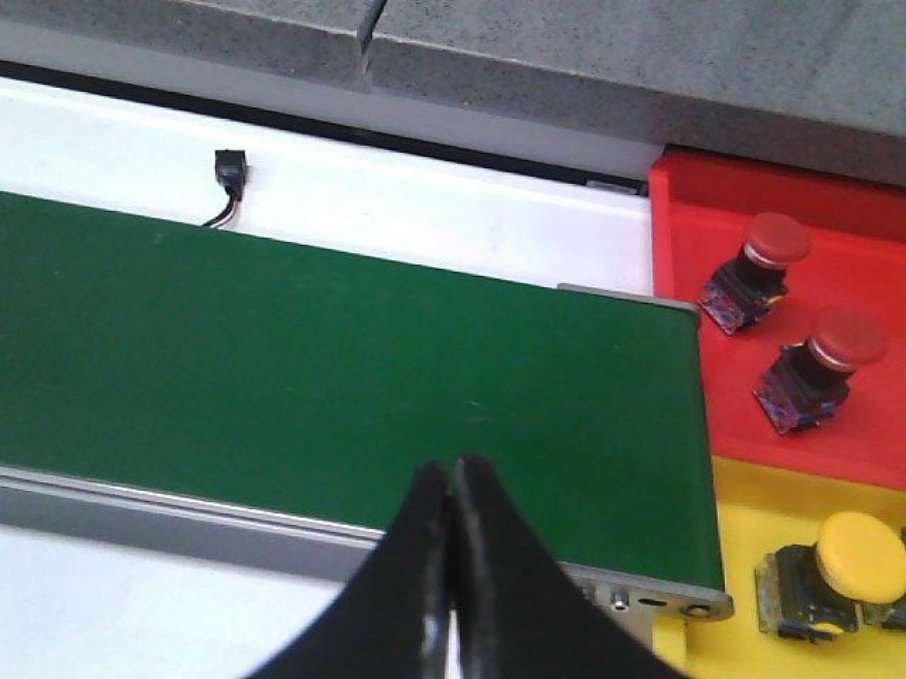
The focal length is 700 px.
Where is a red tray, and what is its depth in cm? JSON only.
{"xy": [705, 197], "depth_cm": 52.3}
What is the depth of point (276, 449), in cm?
30.2
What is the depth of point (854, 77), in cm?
49.1
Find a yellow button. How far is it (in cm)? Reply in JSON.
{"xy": [859, 552], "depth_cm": 29.3}
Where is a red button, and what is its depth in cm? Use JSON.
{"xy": [775, 236], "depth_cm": 40.8}
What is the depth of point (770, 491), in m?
0.375
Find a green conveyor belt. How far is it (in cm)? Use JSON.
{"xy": [180, 360], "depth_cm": 32.4}
